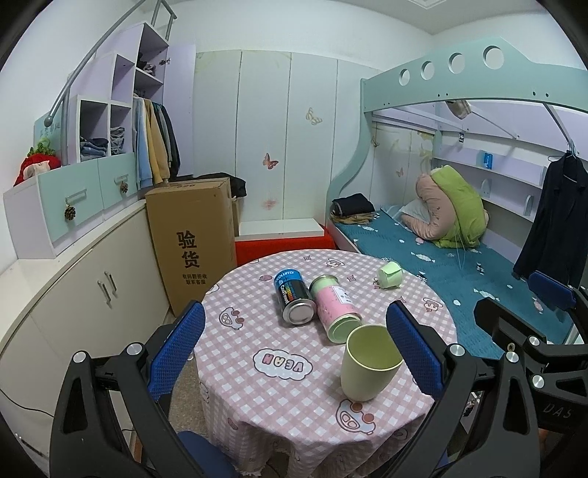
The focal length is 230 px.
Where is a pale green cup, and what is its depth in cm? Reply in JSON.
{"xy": [372, 359], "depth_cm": 28.7}
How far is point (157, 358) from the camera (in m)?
0.063
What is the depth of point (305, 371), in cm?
31.8
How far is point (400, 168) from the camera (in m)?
1.945
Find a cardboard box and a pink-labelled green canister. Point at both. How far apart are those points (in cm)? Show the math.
Cardboard box: at (190, 216), depth: about 107.9 cm
Pink-labelled green canister: at (340, 317), depth: about 35.1 cm
Difference across the image: about 65.2 cm
Depth difference = 107.9 - 35.1 = 72.8 cm
Distance = sqrt(difference across the image^2 + depth difference^2) = sqrt(65.2^2 + 72.8^2) = 97.7 cm
